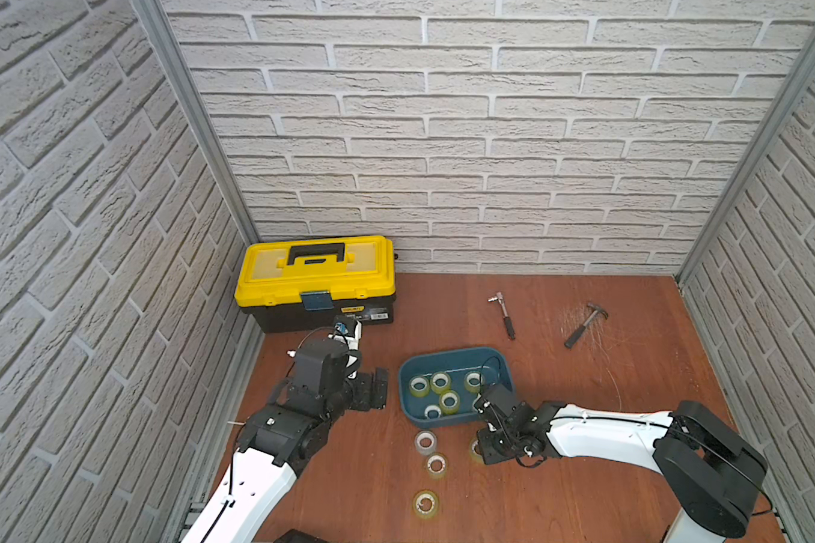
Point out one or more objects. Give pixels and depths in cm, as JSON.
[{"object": "red black ratchet wrench", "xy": [511, 332], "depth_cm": 110.0}, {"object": "yellow black toolbox", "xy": [284, 285], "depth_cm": 99.0}]
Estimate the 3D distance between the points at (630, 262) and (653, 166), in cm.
30.3
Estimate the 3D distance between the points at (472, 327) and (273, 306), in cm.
47.8
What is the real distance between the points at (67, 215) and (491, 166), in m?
0.78
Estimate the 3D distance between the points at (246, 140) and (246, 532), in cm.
83.6
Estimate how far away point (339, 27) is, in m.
0.79
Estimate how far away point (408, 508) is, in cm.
84.0
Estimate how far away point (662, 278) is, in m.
1.23
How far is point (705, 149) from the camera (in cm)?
98.1
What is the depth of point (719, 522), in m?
0.47
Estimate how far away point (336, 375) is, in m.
0.57
